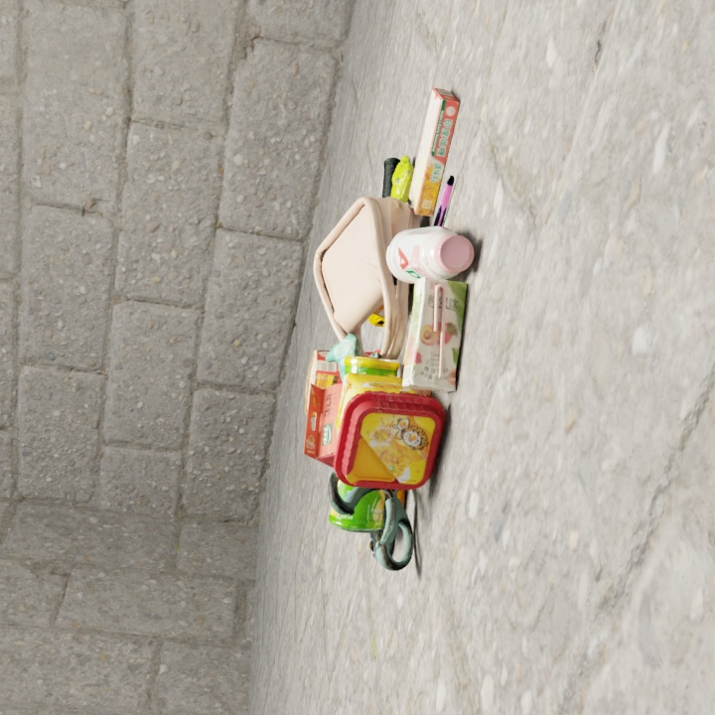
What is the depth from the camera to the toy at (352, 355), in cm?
123.9
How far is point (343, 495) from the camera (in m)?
1.118
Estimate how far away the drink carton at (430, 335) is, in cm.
99.7
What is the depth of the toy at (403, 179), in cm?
141.9
